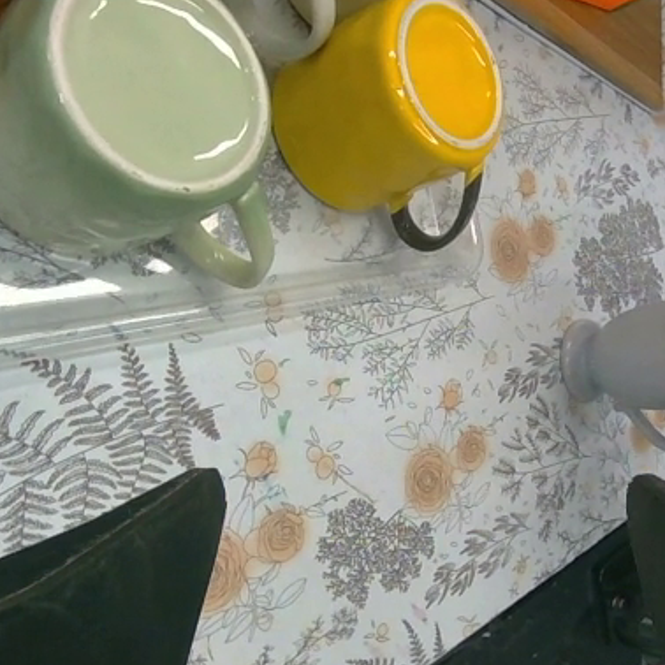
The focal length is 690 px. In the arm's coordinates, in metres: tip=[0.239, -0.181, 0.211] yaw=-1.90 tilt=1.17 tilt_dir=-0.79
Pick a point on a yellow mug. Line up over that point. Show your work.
Yellow mug: at (391, 109)
Where the gripper would land: (90, 474)
Gap right in the picture ≈ 0.085 m
Gap up in the picture ≈ 0.157 m
Picture right, in the arm's axes = (cos(yaw), sin(yaw)) = (cos(-1.90), sin(-1.90)) = (-0.323, -0.946)
Picture up, in the arm's axes = (-sin(yaw), cos(yaw)) = (0.946, -0.323)
Move = gap right × picture right + gap up × picture up = 0.085 × (-0.323, -0.946) + 0.157 × (0.946, -0.323) = (0.121, -0.131) m
New position = tip + move = (0.239, -0.181) + (0.121, -0.131) = (0.360, -0.312) m
Length of the move = √(0.121² + (-0.131)²) = 0.178 m
Lined up to begin with (within 0.02 m)? 0.178 ≥ 0.02, so no
